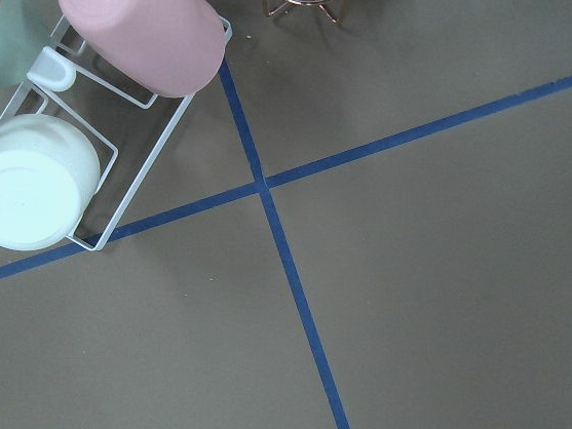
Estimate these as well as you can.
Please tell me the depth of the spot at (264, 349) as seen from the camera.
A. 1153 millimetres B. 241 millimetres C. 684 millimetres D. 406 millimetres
D
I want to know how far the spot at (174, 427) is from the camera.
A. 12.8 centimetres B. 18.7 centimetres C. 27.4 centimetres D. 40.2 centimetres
D
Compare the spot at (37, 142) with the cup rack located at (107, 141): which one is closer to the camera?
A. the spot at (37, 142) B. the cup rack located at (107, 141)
A
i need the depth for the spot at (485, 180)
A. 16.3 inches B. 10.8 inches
A
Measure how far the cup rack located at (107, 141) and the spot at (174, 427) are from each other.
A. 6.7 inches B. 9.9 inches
B
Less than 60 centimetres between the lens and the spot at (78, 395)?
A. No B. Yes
B
